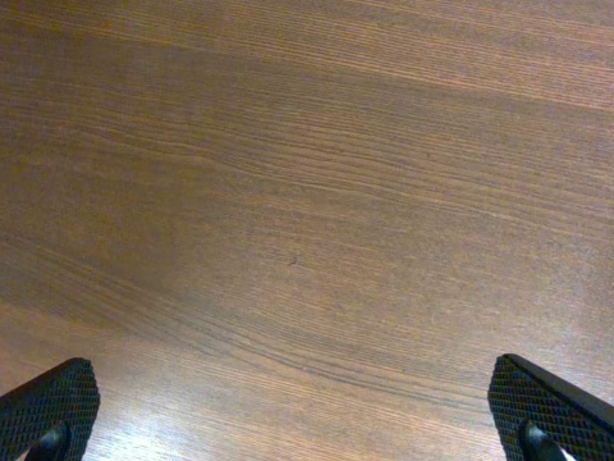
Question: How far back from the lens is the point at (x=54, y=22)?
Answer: approx. 0.405 m

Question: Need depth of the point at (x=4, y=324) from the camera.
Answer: approx. 0.405 m

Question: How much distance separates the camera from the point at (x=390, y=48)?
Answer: approx. 0.364 m

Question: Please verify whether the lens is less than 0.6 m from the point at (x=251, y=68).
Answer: yes

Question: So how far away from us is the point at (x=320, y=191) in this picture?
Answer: approx. 0.369 m

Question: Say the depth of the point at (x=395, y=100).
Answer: approx. 0.363 m

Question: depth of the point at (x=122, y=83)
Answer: approx. 0.395 m

